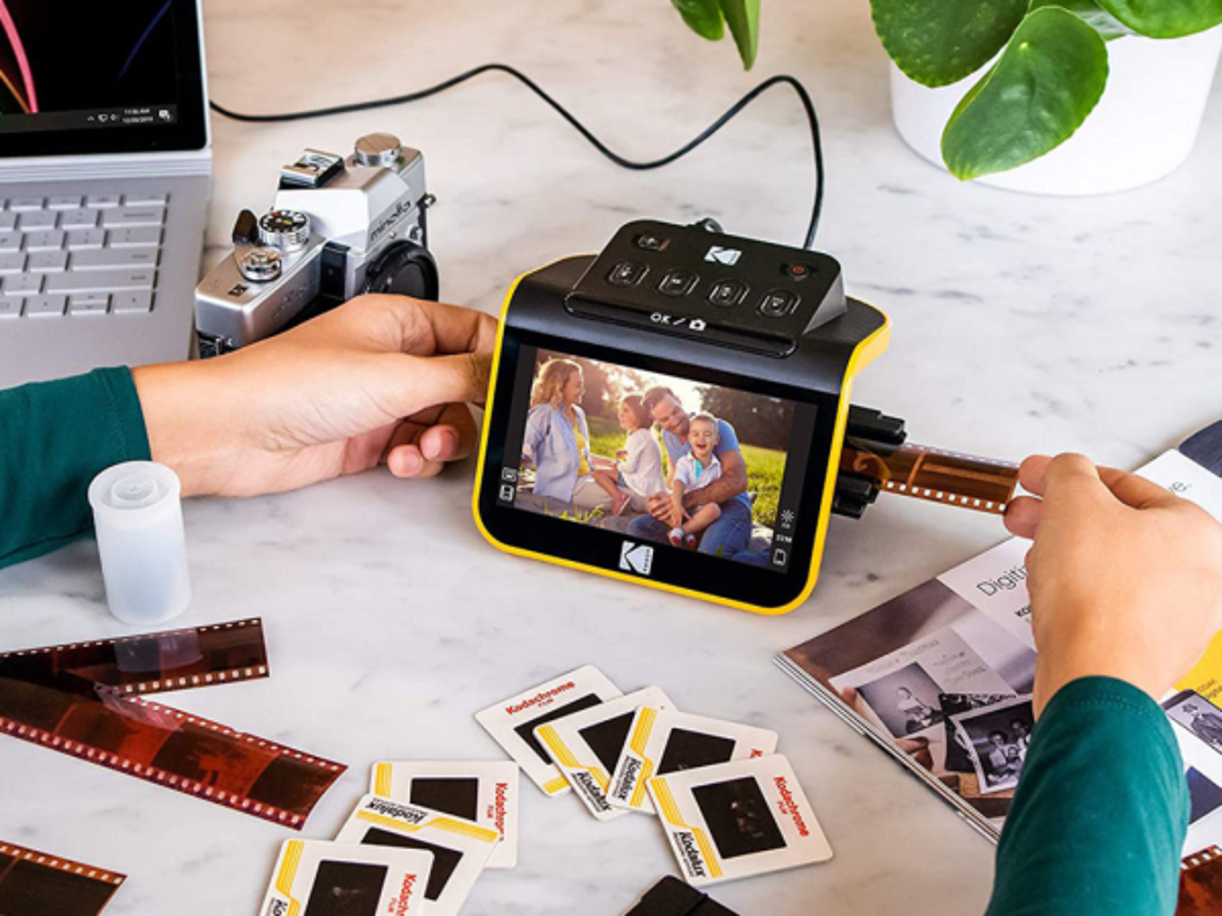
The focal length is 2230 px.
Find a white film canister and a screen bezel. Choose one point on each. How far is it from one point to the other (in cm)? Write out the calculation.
White film canister: pixel (141, 541), depth: about 68.7 cm
Screen bezel: pixel (668, 555), depth: about 71.8 cm
Gap in the image plane: about 16.3 cm
Depth gap = 71.8 - 68.7 = 3.1 cm
Total distance = sqrt(gap in the image plane^2 + depth gap^2) = sqrt(16.3^2 + 3.1^2) = 16.6 cm
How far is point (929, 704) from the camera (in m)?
0.687
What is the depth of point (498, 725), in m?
0.674
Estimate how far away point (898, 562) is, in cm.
74.2
